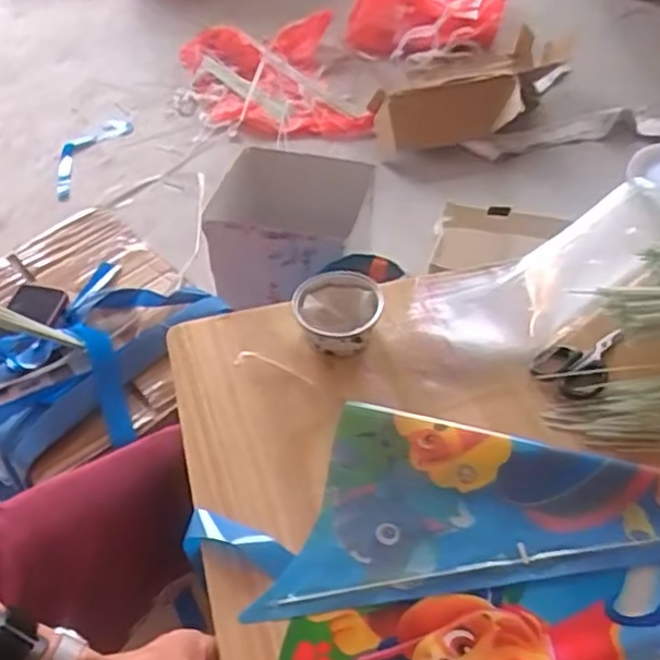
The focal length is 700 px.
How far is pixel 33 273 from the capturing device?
110.2cm

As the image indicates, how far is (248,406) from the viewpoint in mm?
648

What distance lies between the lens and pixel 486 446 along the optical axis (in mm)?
593

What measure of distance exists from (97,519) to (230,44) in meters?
1.787

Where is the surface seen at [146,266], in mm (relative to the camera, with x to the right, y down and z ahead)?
(-288, -91, 1103)

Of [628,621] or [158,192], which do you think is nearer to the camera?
[628,621]

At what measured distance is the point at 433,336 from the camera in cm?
70.1

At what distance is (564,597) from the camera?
51.1cm

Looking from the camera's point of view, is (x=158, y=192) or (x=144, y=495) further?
(x=158, y=192)

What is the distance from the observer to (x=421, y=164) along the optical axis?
1.802 meters

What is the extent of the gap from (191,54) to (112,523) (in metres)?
1.833

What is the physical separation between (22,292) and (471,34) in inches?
59.37

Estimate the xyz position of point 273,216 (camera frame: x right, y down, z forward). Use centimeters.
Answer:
(-11.6, -20.6, 140.6)

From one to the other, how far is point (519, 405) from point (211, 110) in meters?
1.606

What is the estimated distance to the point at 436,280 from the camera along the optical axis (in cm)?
74.9

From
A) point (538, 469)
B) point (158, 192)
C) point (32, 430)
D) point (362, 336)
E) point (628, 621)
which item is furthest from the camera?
point (158, 192)

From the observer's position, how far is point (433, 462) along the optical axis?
0.588 metres

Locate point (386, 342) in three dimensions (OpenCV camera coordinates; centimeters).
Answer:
(5.2, 1.6, 69.6)

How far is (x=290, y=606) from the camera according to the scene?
0.506 meters

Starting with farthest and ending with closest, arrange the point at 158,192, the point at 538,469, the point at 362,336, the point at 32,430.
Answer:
the point at 158,192 > the point at 32,430 > the point at 362,336 > the point at 538,469

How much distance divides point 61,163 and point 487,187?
1063 mm

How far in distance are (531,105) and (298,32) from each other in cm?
69.8

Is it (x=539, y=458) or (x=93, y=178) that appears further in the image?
(x=93, y=178)
